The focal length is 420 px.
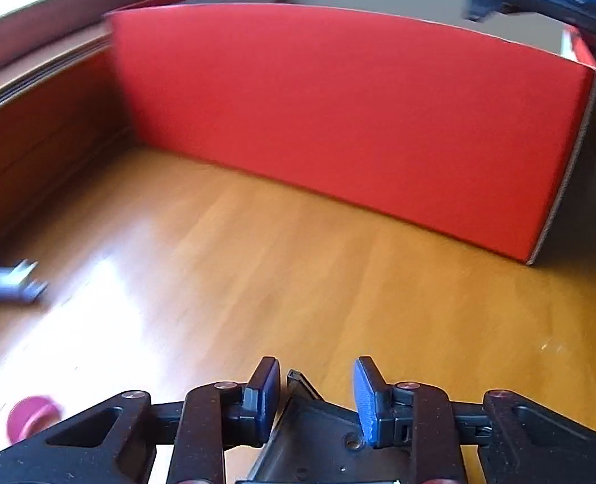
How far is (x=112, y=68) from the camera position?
12.39 inches

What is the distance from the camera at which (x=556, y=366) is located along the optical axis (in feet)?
0.534

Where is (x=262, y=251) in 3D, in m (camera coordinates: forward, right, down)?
(0.233, -0.019, 0.005)

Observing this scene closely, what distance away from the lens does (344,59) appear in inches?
8.49

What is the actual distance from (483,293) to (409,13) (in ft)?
1.073

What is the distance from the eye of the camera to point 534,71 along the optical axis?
0.522 feet

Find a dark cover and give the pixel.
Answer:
(319, 437)

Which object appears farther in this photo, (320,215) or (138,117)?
(138,117)

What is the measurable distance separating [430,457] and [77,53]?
35.7cm

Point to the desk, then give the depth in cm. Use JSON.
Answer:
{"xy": [366, 275], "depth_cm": 21.5}

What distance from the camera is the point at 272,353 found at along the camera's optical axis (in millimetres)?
180

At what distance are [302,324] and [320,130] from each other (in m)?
0.121

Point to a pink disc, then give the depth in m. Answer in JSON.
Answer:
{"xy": [34, 413], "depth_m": 0.141}

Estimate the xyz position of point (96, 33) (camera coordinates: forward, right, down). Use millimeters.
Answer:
(337, -195, -202)

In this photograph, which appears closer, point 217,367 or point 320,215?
point 217,367

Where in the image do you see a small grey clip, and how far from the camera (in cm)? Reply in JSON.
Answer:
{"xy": [0, 280], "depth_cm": 20.1}

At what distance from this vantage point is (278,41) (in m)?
0.230

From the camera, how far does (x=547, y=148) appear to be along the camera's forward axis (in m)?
0.174

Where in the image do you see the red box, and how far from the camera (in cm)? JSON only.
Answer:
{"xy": [343, 105], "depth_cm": 23.2}

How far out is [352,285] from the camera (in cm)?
21.0

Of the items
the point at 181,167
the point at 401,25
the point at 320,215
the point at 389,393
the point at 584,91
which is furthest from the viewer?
the point at 181,167

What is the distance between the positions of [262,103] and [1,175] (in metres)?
0.190
